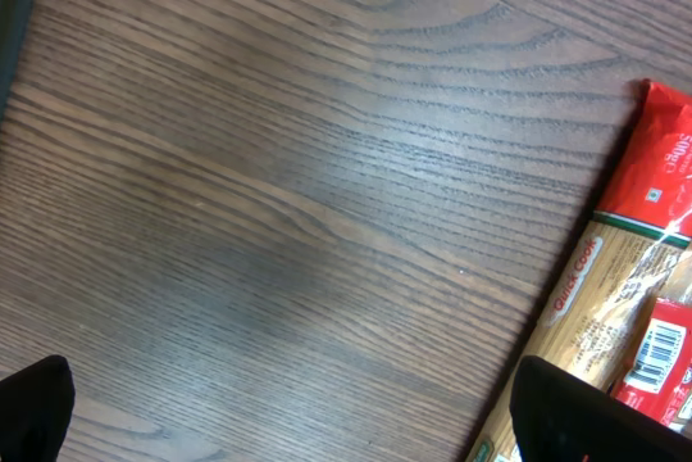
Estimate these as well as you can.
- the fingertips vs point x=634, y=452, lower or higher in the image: higher
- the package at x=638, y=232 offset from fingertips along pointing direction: 10.5 centimeters
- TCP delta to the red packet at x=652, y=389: 16.8 centimeters to the right; 7.5 centimeters down; 6.7 centimeters forward
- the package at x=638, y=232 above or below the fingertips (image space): above
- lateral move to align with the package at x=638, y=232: 16.8 centimeters to the right
